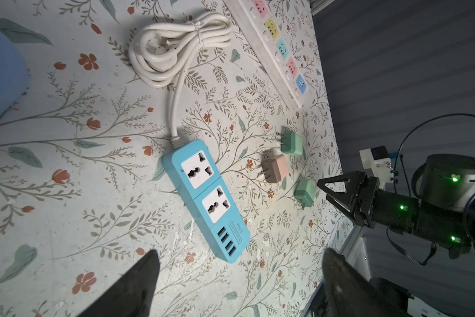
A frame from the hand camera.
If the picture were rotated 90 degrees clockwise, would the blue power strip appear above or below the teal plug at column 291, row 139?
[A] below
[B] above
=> B
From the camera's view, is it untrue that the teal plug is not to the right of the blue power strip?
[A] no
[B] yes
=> B
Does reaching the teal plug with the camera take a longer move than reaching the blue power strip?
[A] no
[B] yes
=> B
